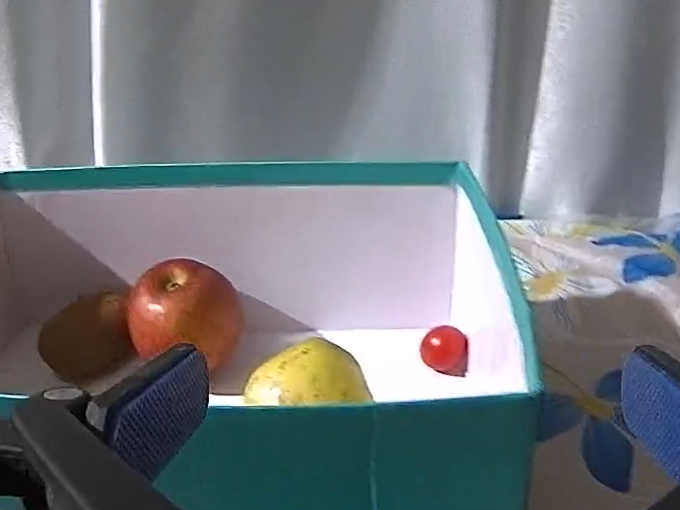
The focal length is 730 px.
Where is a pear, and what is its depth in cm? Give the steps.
Location: (313, 371)
Endpoints: (252, 373), (360, 369)
Size in pixels = √((360 − 252)² + (373 − 369)²) = 108 px
True size ≈ 4.8 cm
Depth = focal length × true size / size in pixels = 730 × 4.8 / 108 = 32.4 cm
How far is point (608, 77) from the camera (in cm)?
52.9
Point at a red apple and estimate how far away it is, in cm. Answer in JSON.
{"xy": [184, 301], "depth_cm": 36.0}
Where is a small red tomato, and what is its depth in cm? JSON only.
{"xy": [442, 350], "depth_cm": 37.5}
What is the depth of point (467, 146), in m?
0.56
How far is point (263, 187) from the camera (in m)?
0.40
